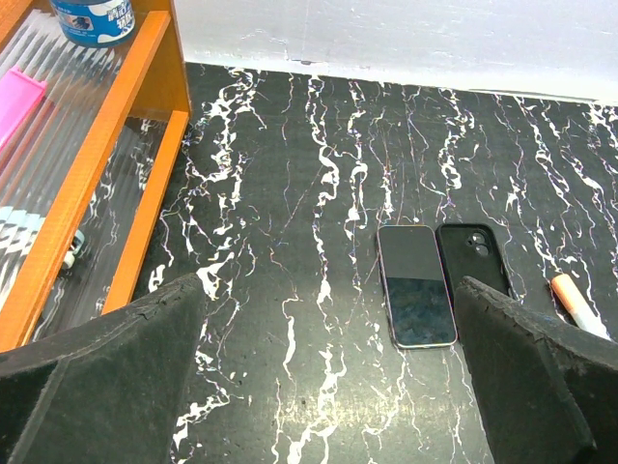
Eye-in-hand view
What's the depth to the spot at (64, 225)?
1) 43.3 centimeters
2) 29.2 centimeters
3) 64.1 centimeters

2

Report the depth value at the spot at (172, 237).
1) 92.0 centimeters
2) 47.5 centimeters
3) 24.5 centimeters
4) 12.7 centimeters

2

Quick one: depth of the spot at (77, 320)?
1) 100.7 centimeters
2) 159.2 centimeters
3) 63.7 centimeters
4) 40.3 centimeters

4

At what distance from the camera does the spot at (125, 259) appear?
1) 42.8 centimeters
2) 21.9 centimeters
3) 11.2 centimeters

1

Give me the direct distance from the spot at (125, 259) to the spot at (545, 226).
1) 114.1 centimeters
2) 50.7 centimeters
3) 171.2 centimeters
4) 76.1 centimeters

2

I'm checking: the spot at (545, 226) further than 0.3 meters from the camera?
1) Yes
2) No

1

